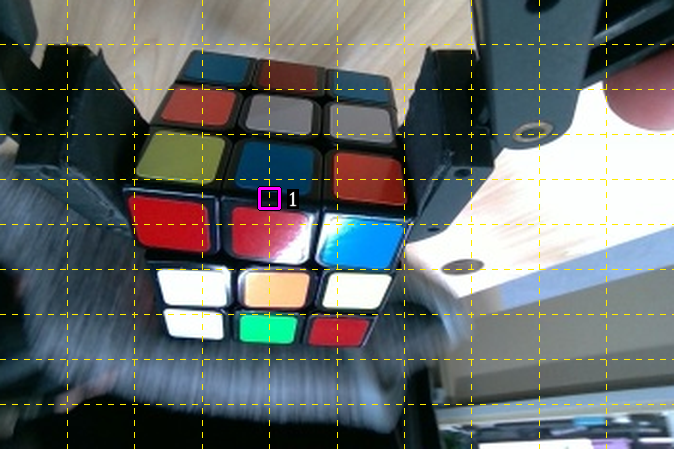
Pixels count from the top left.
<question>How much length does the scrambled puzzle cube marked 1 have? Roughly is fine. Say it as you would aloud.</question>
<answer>Nine centimetres</answer>
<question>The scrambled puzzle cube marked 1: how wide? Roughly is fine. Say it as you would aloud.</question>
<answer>Six centimetres</answer>
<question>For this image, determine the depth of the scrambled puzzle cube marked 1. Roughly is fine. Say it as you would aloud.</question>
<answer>Eight centimetres</answer>
